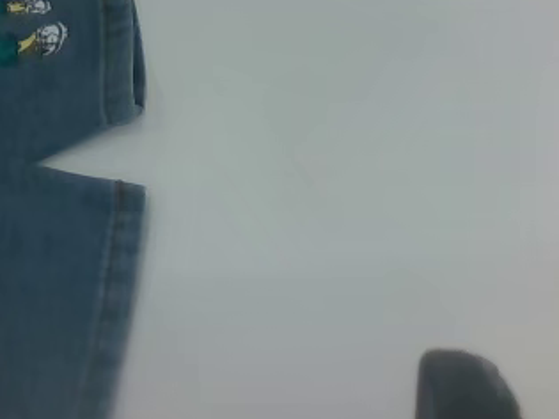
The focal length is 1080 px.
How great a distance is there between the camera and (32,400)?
466mm

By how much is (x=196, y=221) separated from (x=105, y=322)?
67 millimetres

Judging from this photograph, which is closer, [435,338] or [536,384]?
[536,384]

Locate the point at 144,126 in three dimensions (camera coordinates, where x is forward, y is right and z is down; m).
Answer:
(0.554, -0.070, -0.043)

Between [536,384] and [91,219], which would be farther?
[91,219]

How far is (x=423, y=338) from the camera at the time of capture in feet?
1.572

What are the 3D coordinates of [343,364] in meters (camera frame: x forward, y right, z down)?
(0.473, 0.027, 0.066)

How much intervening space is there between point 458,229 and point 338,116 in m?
0.089

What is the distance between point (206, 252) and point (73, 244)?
0.210ft

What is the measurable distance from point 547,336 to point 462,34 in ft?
0.599

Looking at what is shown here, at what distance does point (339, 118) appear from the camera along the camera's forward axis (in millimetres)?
553

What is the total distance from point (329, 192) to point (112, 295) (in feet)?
0.380

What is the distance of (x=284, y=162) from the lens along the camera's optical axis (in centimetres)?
53.7

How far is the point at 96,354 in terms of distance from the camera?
47.8 cm

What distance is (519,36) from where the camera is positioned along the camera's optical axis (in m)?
0.582

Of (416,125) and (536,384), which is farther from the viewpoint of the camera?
(416,125)

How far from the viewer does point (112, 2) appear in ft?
1.990

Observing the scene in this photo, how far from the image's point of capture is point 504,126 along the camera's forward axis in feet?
1.794

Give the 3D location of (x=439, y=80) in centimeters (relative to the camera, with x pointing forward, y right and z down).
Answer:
(56.5, 8.3, -6.7)

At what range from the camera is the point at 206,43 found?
0.587m

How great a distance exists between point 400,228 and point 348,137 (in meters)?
0.060
